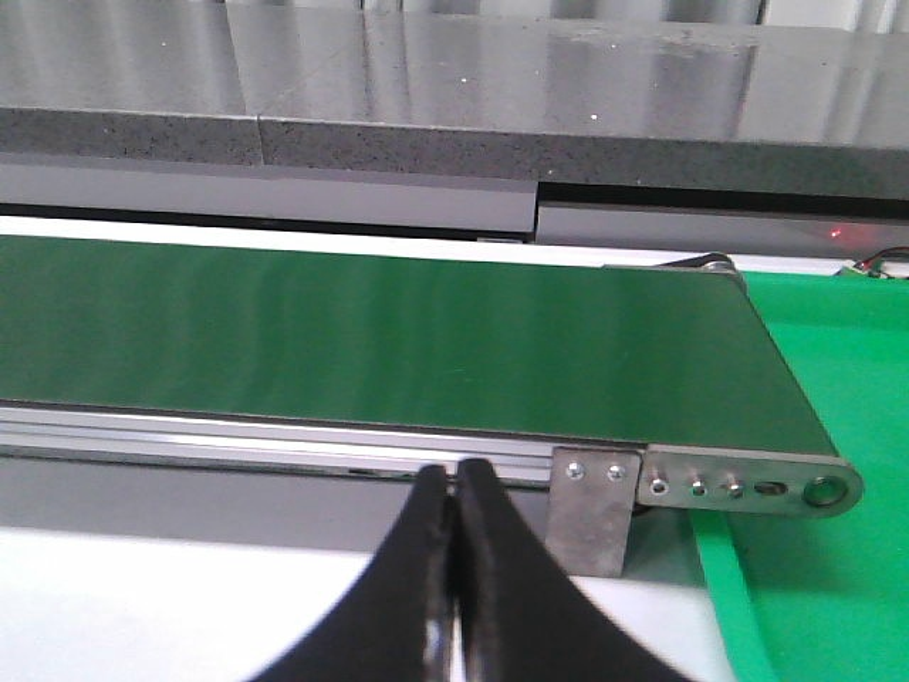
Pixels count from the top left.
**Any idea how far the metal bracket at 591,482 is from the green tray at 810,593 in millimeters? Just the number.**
109

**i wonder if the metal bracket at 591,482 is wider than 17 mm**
yep

